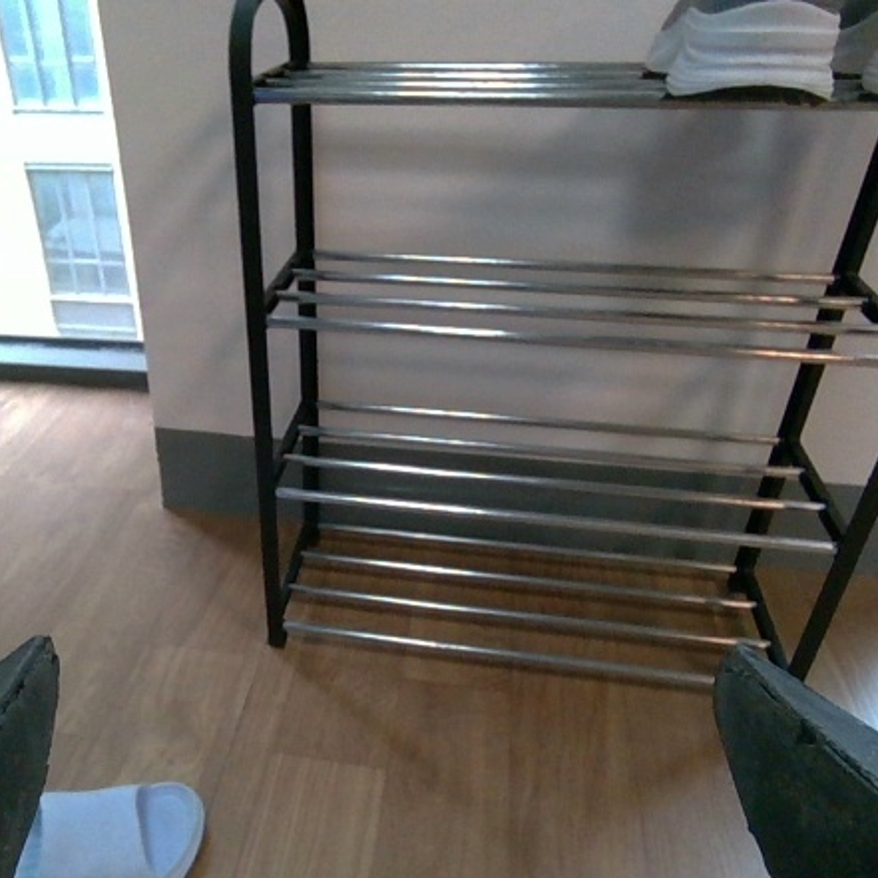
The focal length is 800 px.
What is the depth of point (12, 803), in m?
0.086
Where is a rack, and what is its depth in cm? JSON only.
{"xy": [604, 582], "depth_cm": 90.5}
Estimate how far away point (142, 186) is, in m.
0.817
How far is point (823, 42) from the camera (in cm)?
45.5
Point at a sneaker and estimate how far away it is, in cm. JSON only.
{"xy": [713, 44], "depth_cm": 47.2}
